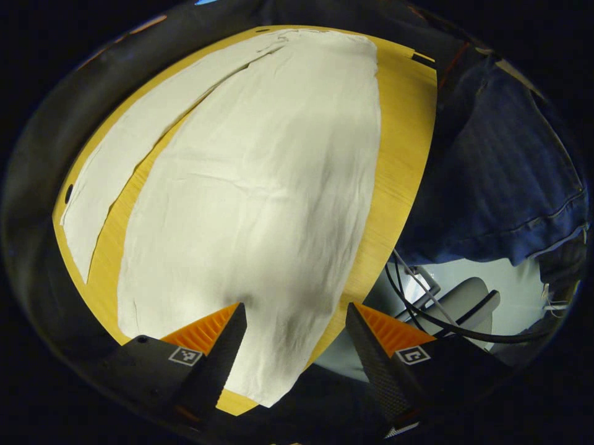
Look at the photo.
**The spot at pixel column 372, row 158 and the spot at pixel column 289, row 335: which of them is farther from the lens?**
the spot at pixel column 372, row 158

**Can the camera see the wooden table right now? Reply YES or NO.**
YES

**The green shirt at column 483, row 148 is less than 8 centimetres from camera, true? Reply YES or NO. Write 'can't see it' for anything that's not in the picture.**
can't see it

